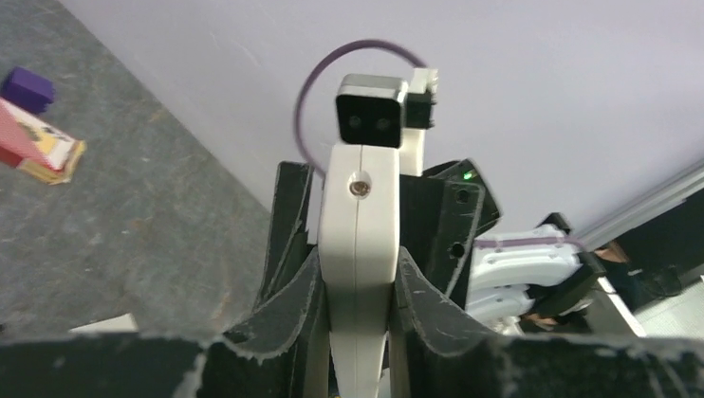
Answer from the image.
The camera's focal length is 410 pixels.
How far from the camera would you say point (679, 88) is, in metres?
0.664 metres
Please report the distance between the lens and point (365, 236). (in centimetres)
10.2 centimetres
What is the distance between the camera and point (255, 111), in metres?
0.745 metres
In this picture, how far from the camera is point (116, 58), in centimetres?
69.1 centimetres
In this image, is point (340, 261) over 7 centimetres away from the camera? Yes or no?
Yes
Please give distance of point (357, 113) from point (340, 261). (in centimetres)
16.4 centimetres
